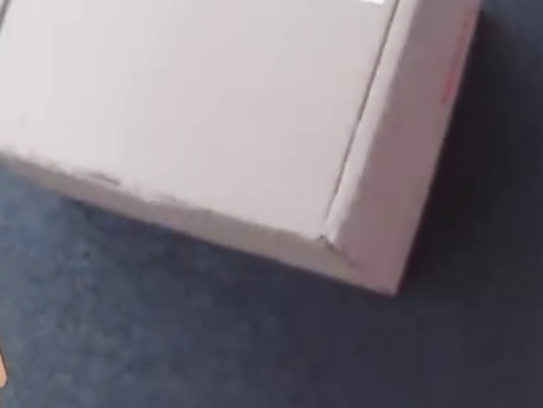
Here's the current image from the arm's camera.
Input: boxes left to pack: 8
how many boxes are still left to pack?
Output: 8 boxes
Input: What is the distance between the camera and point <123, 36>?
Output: It's roughly 323 mm from the lens.
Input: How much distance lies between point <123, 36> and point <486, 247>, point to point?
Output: I get 163 mm.
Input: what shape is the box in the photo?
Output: it's a fairly flat rectangular box with straight edges.
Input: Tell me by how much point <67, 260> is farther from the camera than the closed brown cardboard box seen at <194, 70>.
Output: About 104 mm further away.
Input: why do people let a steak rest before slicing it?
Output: resting helps the meat hold on to its juices so less runs out when you cut it.
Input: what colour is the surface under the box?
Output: dark blue-grey
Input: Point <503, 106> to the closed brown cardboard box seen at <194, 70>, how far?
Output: Just about 134 mm.
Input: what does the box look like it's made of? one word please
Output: cardboard
